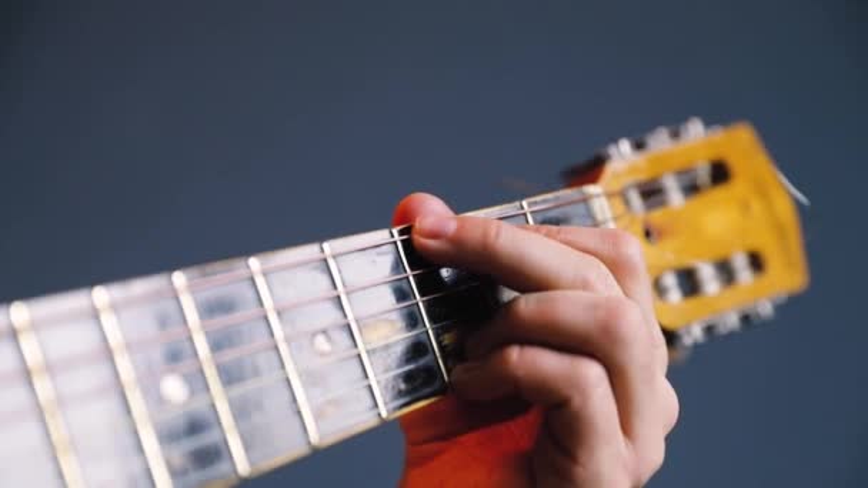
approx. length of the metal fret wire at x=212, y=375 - 5.1 cm
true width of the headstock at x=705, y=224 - 7.3 cm
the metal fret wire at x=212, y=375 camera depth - 27.4 cm
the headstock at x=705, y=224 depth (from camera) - 38.5 cm
